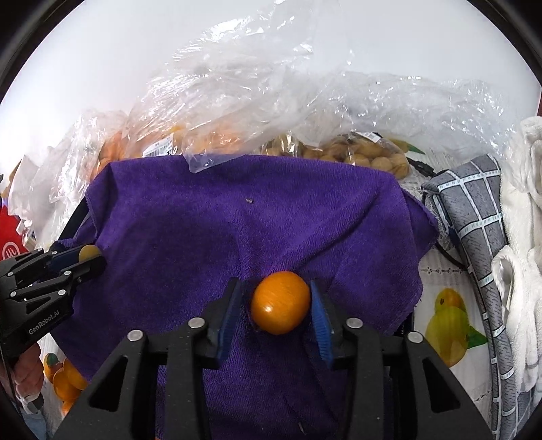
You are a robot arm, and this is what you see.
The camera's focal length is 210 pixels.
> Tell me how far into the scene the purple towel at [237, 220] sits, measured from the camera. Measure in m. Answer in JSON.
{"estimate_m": 0.166}
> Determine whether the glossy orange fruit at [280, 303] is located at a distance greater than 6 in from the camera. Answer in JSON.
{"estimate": false}
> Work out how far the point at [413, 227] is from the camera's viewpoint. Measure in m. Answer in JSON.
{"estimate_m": 0.134}
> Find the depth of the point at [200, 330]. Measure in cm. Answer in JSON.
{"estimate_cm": 7.1}
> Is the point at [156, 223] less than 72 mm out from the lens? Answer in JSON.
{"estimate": false}
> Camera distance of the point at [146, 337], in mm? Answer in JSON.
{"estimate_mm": 64}
